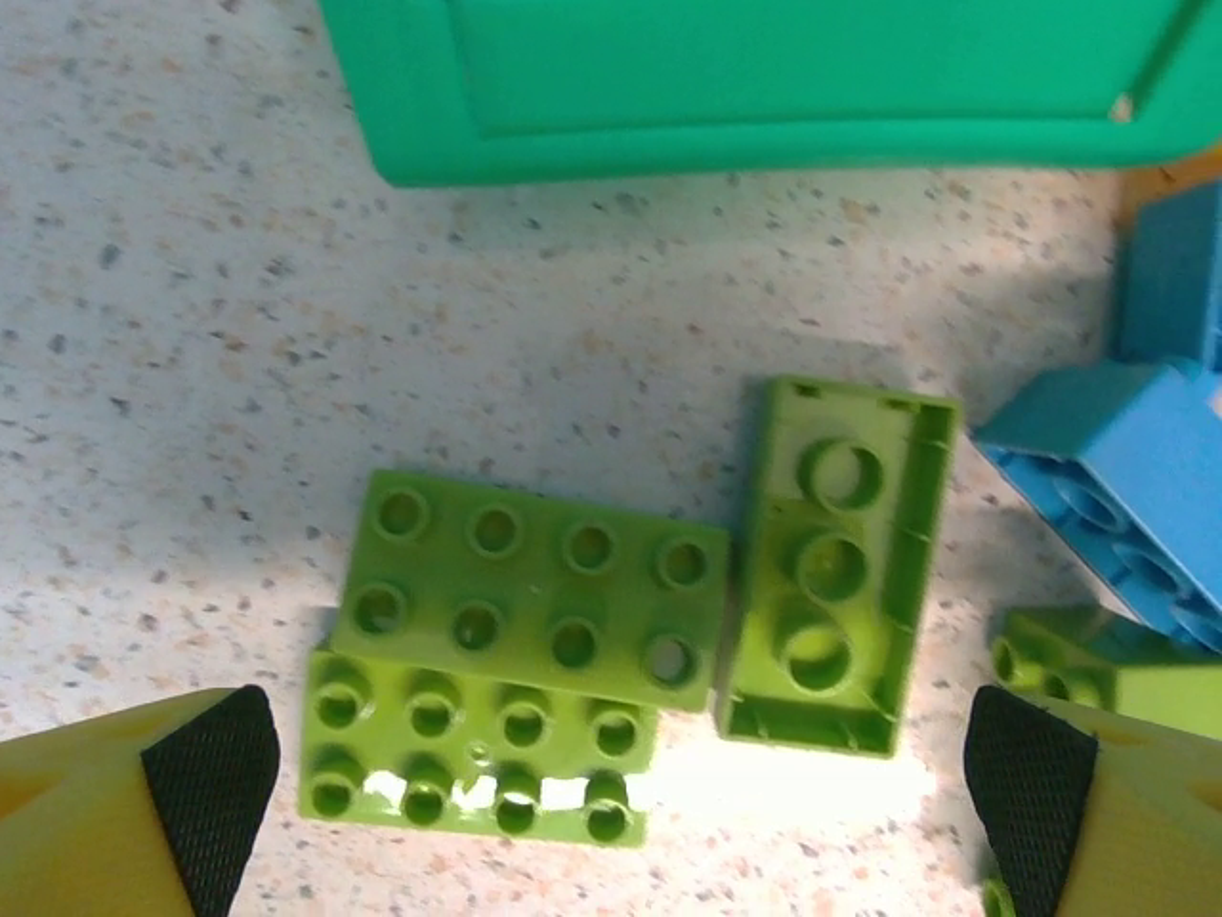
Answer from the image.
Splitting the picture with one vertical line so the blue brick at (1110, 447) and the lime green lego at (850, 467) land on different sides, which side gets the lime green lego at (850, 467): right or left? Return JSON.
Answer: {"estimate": "left"}
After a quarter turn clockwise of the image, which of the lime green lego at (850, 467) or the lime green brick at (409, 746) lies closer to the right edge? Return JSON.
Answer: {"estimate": "the lime green lego"}
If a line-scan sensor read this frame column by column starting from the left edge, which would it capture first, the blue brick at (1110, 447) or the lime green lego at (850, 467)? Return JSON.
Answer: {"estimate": "the lime green lego"}
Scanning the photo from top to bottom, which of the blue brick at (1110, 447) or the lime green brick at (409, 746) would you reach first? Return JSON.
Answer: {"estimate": "the blue brick"}
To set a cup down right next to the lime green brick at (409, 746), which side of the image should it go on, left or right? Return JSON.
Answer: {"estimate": "left"}
